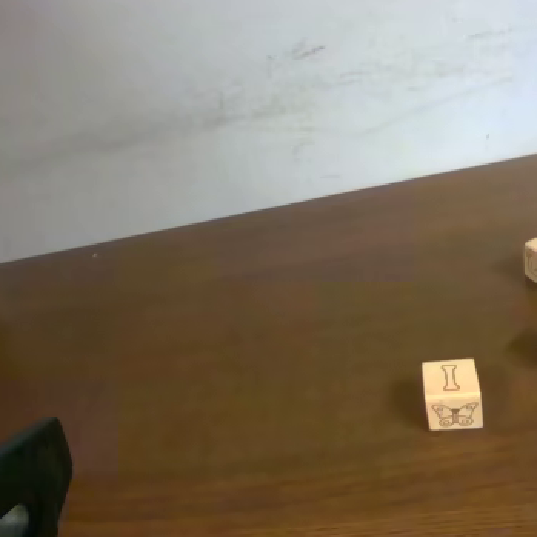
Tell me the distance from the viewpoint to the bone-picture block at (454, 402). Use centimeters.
27.4 cm
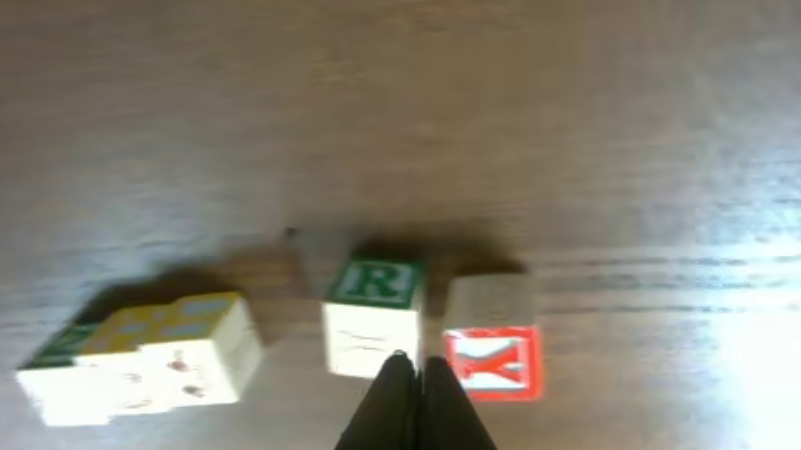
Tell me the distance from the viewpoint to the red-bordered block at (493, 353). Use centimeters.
18.1 cm
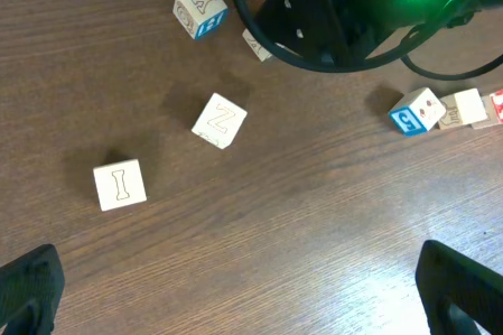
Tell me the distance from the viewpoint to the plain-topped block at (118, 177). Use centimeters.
25.0 cm
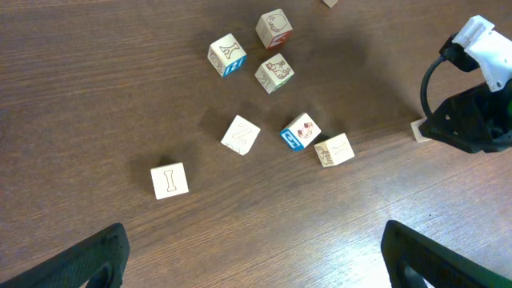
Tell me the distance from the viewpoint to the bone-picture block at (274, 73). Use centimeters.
29.9 cm
